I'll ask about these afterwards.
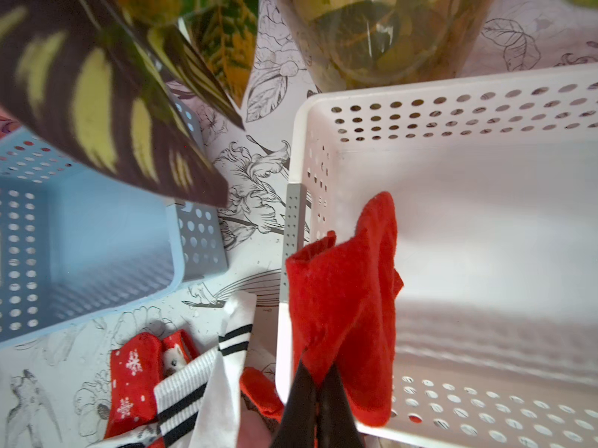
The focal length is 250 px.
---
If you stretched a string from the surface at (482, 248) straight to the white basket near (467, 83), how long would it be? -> I'd say 12.8 cm.
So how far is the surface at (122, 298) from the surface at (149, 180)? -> 33.3 cm or so.
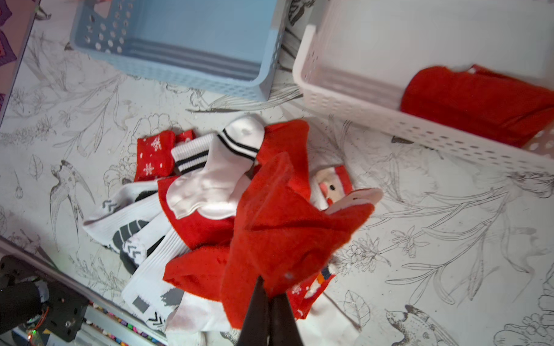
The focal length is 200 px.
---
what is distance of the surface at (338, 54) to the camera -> 30.1 cm.
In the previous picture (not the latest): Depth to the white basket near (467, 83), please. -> About 15.8 cm.
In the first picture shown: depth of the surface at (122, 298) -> 32.8 cm from the camera.
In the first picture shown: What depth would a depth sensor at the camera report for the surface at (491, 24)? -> Close to 23.0 cm.
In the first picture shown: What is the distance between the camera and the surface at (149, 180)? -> Maybe 6.5 cm.
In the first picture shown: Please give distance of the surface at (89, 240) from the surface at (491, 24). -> The distance is about 52.7 cm.
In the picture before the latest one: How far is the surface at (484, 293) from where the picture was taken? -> I'd estimate 20.6 cm.
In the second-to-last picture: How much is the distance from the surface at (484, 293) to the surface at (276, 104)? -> About 27.6 cm.
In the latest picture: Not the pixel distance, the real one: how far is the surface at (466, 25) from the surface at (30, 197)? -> approx 76.4 cm
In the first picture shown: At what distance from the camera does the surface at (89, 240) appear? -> Somewhere near 35.9 cm.
